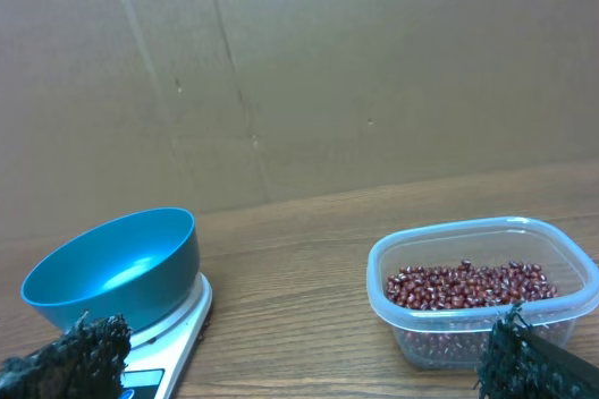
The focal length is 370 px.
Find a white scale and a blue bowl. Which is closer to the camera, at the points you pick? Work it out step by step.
White scale: at (162, 345), depth ≈ 34.8 cm
Blue bowl: at (123, 270), depth ≈ 44.2 cm
Compare the depths: 34.8 < 44.2
Answer: white scale
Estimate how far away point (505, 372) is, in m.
0.087
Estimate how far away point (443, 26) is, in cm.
50.6
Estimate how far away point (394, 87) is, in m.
0.550
